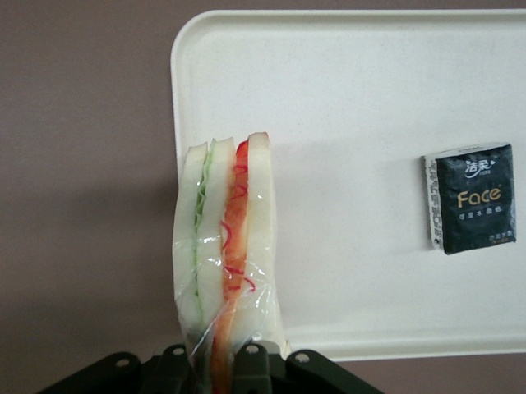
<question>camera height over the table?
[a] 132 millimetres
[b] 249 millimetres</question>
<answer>b</answer>
